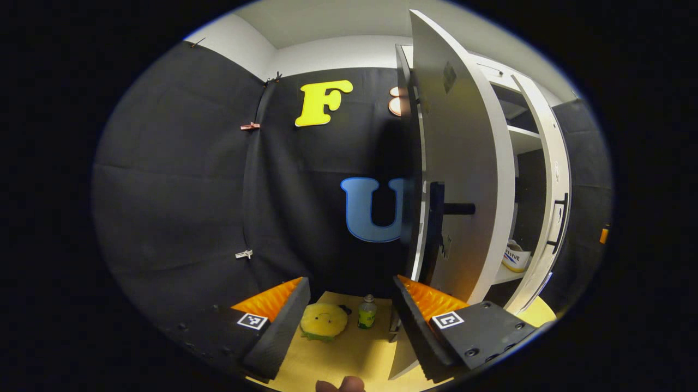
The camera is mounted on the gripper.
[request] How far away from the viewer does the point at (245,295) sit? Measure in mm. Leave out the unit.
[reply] 634
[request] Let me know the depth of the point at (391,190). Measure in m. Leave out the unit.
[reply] 0.734
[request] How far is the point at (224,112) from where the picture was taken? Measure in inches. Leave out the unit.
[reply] 22.6
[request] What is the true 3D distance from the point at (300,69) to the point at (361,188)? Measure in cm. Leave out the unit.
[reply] 92.8
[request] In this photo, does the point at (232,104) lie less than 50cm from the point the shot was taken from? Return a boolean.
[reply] False
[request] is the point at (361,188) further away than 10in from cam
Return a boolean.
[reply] True
